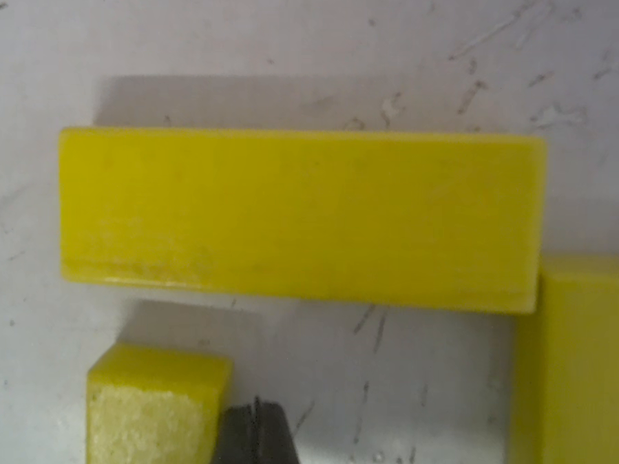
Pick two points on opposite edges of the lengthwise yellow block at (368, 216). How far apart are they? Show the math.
Actual span: about 8.8 cm
Edges: (60, 200), (539, 225)
Span in the image = sqrt((539 - 60)^2 + (225 - 200)^2) = 480 px
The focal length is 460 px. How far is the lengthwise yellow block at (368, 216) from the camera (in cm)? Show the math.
Depth = focal length * actual span / span in the image = 460 * 8.8 / 480 = 8.4 cm
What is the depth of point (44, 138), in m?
0.109
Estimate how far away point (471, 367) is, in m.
0.099
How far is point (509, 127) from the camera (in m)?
0.092
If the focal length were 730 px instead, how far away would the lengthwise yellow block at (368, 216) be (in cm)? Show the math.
Depth = focal length * actual span / span in the image = 730 * 8.8 / 480 = 13.4 cm
